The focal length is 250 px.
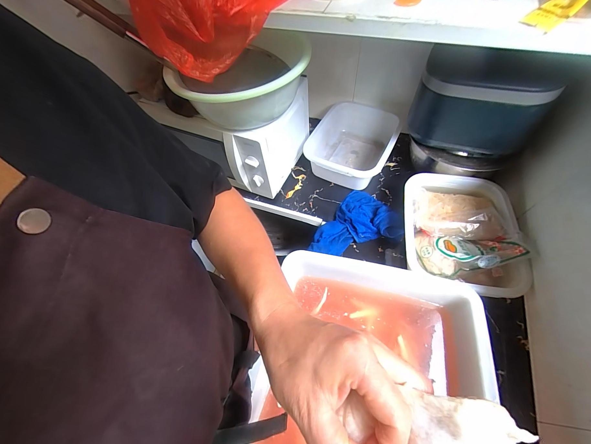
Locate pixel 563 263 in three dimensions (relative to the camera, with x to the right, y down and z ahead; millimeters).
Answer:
(462, 72, 436)

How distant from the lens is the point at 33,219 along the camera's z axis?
13.8cm

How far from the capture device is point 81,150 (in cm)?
17.1

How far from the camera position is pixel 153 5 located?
411 millimetres

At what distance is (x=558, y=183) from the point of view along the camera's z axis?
1.618 feet

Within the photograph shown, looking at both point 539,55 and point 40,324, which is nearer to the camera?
point 40,324

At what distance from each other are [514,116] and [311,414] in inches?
23.47

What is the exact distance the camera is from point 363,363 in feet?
0.519

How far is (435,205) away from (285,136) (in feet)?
1.461

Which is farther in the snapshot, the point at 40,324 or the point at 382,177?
the point at 382,177

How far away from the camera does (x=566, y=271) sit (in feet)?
1.399

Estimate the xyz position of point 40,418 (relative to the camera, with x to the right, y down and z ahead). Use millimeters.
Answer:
(-147, 113, 145)

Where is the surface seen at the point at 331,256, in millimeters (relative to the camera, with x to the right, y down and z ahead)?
(75, 73, 529)

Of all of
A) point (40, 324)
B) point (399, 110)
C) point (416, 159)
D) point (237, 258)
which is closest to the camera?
point (40, 324)

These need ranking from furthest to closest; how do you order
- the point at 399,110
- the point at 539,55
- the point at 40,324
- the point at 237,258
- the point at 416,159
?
1. the point at 399,110
2. the point at 416,159
3. the point at 539,55
4. the point at 237,258
5. the point at 40,324

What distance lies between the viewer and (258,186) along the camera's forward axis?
751 millimetres

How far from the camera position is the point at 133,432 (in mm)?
188

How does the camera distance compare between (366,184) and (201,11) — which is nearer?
(201,11)

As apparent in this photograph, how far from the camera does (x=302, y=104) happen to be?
2.353 ft

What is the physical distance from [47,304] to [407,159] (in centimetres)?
84.0

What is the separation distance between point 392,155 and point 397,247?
313mm

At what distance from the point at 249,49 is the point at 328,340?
2.339 feet

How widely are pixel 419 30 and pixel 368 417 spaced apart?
1.507 ft
